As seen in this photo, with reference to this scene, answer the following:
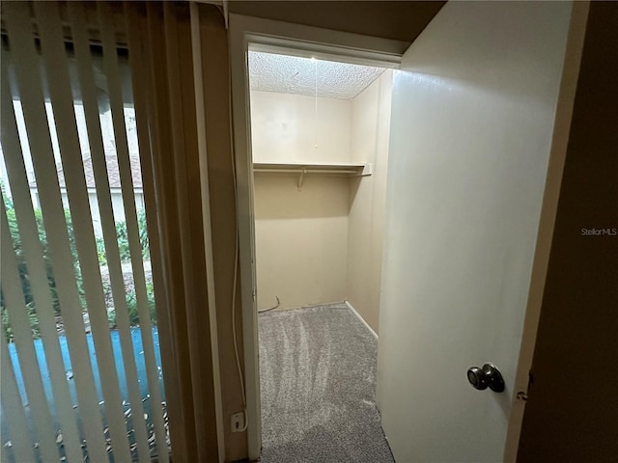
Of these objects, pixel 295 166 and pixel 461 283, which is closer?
pixel 461 283

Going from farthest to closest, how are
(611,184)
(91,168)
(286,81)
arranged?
1. (286,81)
2. (91,168)
3. (611,184)

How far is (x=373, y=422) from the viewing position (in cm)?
144

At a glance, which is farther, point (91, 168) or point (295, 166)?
point (295, 166)

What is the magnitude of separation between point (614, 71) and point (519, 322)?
2.26 ft

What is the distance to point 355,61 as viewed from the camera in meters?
1.08

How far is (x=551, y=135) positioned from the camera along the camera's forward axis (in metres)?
0.49

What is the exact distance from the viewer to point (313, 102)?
246cm

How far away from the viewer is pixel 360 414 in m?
1.49

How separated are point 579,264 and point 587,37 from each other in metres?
0.60

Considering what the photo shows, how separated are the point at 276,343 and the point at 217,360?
1146 millimetres

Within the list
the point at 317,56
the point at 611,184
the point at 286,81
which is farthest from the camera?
the point at 286,81

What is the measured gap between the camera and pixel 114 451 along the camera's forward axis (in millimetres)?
1021

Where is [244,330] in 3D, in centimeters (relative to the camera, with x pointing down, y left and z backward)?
(46, 30, -112)

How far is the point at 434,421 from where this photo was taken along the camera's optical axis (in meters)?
0.89

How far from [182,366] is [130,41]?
49.7 inches

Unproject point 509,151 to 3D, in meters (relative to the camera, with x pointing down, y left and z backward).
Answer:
(-0.19, -0.48, -0.58)

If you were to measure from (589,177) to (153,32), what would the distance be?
146 cm

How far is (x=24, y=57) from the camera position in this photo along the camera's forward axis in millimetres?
787

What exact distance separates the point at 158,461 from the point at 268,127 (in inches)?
98.1

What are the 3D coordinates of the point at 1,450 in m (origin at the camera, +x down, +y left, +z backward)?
(0.81, 1.13, -0.89)

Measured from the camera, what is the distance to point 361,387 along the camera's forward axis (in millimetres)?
1696

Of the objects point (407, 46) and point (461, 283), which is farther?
point (407, 46)
